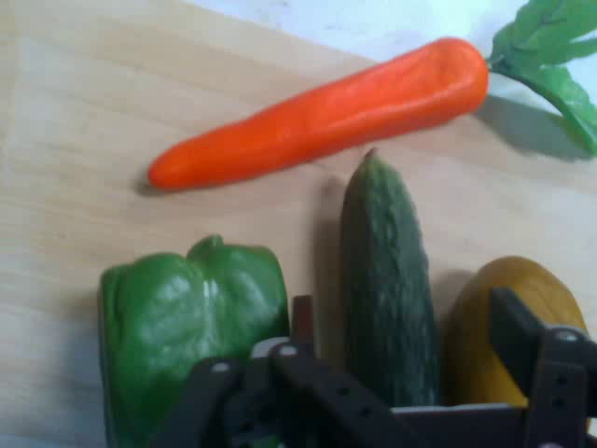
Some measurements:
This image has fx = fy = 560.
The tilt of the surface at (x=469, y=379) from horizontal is 88 degrees.
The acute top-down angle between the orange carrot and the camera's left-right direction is 21 degrees.
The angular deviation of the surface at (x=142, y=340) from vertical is 83 degrees.
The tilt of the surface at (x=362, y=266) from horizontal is 69 degrees.
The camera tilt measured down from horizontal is 68 degrees.
